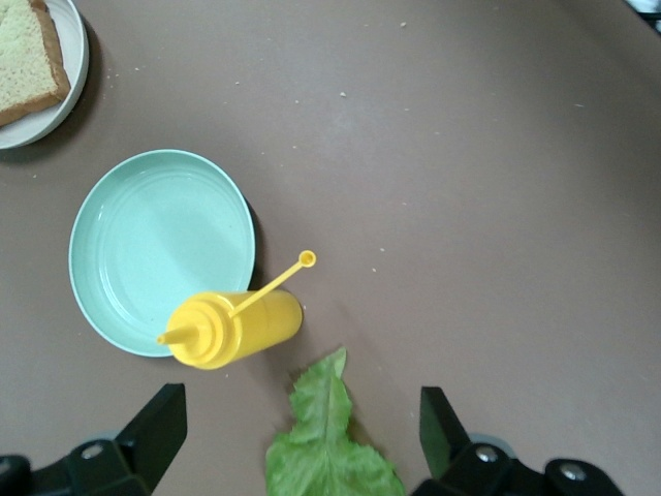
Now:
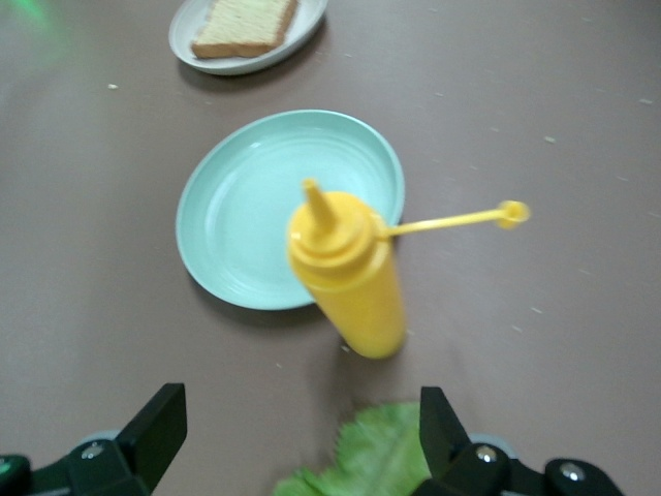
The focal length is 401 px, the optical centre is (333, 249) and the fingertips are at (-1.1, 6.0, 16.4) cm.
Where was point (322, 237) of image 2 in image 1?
[192, 346]
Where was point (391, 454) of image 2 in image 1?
[328, 396]
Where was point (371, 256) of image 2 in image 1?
[232, 333]
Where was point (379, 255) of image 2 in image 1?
[238, 328]
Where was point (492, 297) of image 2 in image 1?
[349, 253]
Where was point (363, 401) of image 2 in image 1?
[295, 370]
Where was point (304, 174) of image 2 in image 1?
[163, 213]
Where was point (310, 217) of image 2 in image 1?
[178, 335]
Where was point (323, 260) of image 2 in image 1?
[204, 358]
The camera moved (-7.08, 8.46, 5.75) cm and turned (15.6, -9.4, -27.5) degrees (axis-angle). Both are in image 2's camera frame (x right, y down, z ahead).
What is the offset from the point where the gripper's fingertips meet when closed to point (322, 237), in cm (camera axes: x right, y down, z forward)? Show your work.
Same point in image 1: (192, 346)
Lens distortion: small
Without the rotation = (192, 346) rotated by (-15.6, 9.4, 27.5) degrees = (197, 393)
Disparity in y = 393 − 237 = 156 px
Pixels from centre = 393 − 249 = 144 px
Depth = (focal length × move down − pixels from centre × move ahead) ÷ disparity = (401 × 8.46 − 144 × 5.75) ÷ 156 = (3392.46 − 828) ÷ 156 = 2564.46 ÷ 156 = 16.4 cm
Right of the camera = (x − centre x) × depth ÷ focal length = (322 − 333) × 16.4 ÷ 401 = -0.4 cm
Down from the camera = (y − centre y) × depth ÷ focal length = (237 − 249) × 16.4 ÷ 401 = -0.5 cm
Offset = (right, down, depth) − fingertips = (-0.4, -0.5, 16.4) − (-1.1, 6.0, 16.4) = (0.7, -6.5, 0.0) cm
Would closing now pinch that exact spot? no
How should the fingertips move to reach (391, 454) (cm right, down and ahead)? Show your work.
Same point in image 1: (328, 396)
Lens distortion: small
Without the rotation = (328, 396) rotated by (-15.6, 9.4, 27.5) degrees = (290, 526)
Disparity in x = 290 − 391 = -101 px
Pixels from centre = 290 − 333 = -43 px
Depth = (focal length × move right − pixels from centre × move ahead) ÷ disparity = (401 × (-7.08) − (-43) × 5.75) ÷ (-101) = (-2839.08 − (-247.25)) ÷ (-101) = -2591.83 ÷ (-101) = 25.7 cm
Right of the camera = (x − centre x) × depth ÷ focal length = (391 − 333) × 25.7 ÷ 401 = 3.7 cm
Down from the camera = (y − centre y) × depth ÷ focal length = (454 − 249) × 25.7 ÷ 401 = 13.1 cm
Offset = (right, down, depth) − fingertips = (3.7, 13.1, 25.7) − (-1.1, 6.0, 16.4) = (4.8, 7.1, 9.3) cm
Would closing now pinch that exact spot? no
